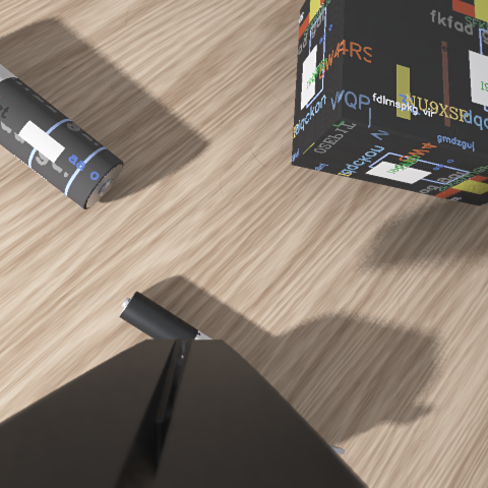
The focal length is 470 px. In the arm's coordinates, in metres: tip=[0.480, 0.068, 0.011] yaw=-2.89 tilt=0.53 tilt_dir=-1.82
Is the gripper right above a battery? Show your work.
Battery: at (157, 320)
Going straight down, the gripper lands at: (158, 361)
Error right in the picture ≈ -0.002 m
Error up in the picture ≈ 0.013 m
Picture right, in the arm's axes = (cos(yaw), sin(yaw)) = (cos(-2.89), sin(-2.89)) = (-0.969, -0.249)
Picture up, in the arm's axes = (-sin(yaw), cos(yaw)) = (0.249, -0.969)
Move = error right · picture right + error up · picture up = -0.002 · (-0.969, -0.249) + 0.013 · (0.249, -0.969) = (0.005, -0.012) m
Target = tip + move = (0.480, 0.068) + (0.005, -0.012) = (0.485, 0.056) m
Length of the move = √(0.005² + (-0.012)²) = 0.013 m
Lined up (within 0.02 m)? 0.013 < 0.02, so yes
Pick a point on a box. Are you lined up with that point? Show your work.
Box: at (424, 96)
Going straight down, the gripper lands at: (158, 361)
Error right in the picture ≈ 0.087 m
Error up in the picture ≈ 0.095 m
Picture right, in the arm's axes = (cos(yaw), sin(yaw)) = (cos(-2.89), sin(-2.89)) = (-0.969, -0.249)
Picture up, in the arm's axes = (-sin(yaw), cos(yaw)) = (0.249, -0.969)
Move = error right · picture right + error up · picture up = 0.087 · (-0.969, -0.249) + 0.095 · (0.249, -0.969) = (-0.061, -0.114) m
Target = tip + move = (0.480, 0.068) + (-0.061, -0.114) = (0.419, -0.046) m
Length of the move = √((-0.061)² + (-0.114)²) = 0.129 m
Lined up (within 0.02 m)? 0.129 ≥ 0.02, so no
